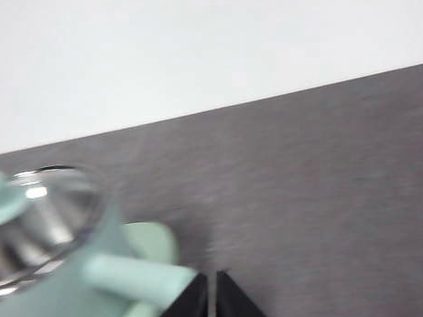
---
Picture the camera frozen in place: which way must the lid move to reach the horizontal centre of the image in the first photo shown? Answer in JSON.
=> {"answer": "right"}
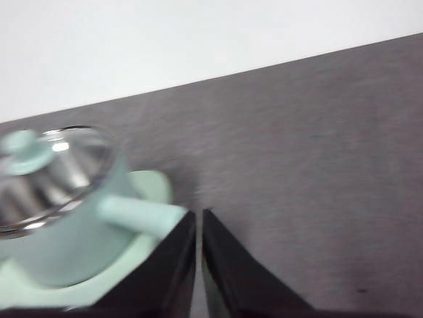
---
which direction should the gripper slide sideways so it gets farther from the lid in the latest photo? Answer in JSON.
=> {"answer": "right"}
